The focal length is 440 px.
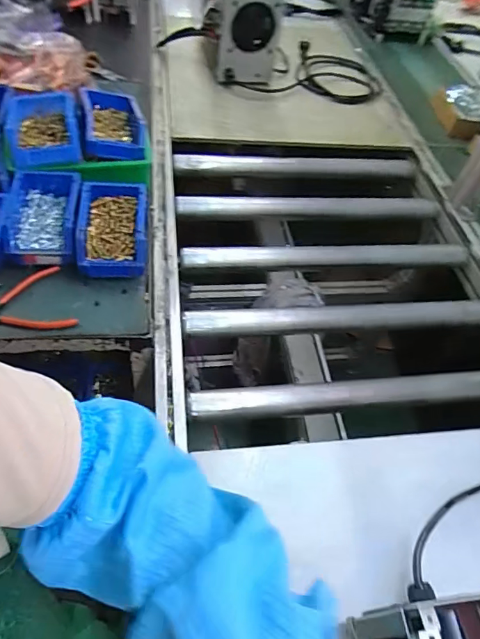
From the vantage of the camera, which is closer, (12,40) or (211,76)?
(12,40)

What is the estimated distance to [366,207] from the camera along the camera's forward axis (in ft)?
3.228

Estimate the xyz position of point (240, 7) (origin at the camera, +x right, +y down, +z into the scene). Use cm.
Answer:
(0.1, -76.7, 106.9)

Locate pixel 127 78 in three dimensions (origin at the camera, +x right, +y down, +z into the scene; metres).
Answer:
(-0.293, -0.631, 1.137)

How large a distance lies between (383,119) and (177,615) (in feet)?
3.892

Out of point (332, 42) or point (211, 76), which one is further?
point (332, 42)

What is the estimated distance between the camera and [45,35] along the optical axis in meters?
0.957

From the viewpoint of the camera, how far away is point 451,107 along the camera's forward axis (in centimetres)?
114.9

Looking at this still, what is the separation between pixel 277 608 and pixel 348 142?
1.068m

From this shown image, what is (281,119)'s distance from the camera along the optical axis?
1.084 m

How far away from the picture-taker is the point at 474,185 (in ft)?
2.946

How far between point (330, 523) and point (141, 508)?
34.9 cm

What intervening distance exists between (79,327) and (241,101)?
805 mm

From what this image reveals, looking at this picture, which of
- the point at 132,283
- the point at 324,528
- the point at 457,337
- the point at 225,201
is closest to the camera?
the point at 324,528

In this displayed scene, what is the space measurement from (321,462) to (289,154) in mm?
762

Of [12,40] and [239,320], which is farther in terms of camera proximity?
[12,40]

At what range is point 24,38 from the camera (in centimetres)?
91.4

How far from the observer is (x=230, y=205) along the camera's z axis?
3.045ft

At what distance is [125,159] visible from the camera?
78.6 cm

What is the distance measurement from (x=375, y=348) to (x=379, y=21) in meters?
1.125

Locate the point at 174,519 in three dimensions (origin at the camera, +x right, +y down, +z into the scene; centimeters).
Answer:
(-4.2, 12.9, 28.1)

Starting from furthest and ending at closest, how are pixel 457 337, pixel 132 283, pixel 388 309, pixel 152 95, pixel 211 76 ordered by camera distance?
pixel 457 337 > pixel 211 76 > pixel 152 95 > pixel 388 309 > pixel 132 283

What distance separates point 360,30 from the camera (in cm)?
155.3
